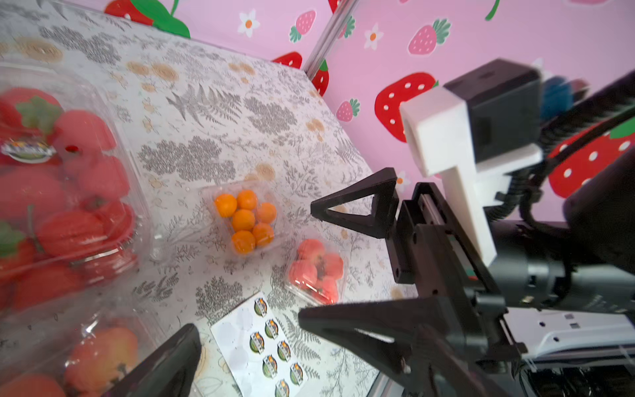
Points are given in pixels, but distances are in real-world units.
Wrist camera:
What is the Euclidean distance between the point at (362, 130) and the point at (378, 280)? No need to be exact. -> 47 cm.
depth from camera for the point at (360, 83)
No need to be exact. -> 71 cm.
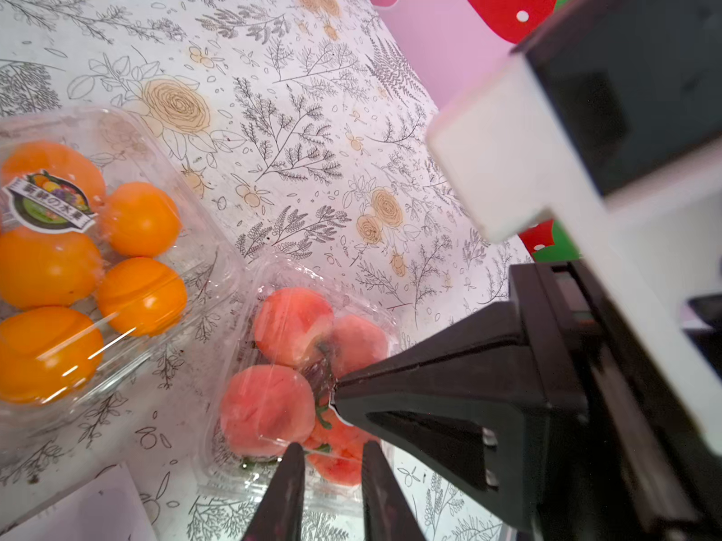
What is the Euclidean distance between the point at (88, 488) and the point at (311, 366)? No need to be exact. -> 9 cm.
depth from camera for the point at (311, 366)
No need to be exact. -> 14 cm.
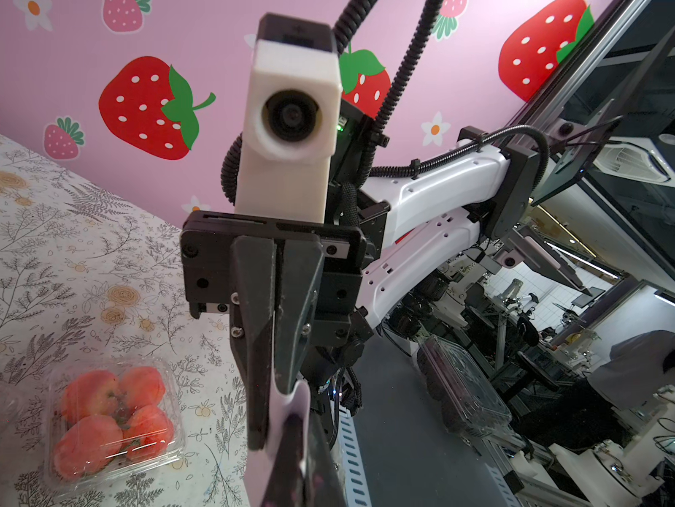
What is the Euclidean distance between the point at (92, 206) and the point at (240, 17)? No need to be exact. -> 40 cm.
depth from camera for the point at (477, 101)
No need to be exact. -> 60 cm.
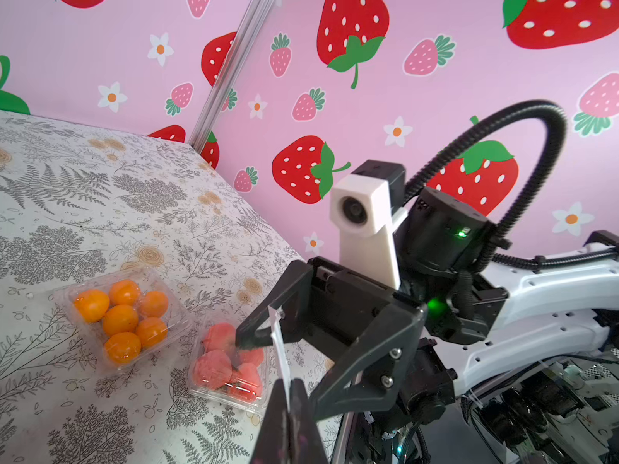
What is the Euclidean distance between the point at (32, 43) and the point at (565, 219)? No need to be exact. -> 99 cm.
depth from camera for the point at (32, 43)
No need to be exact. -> 40 cm.
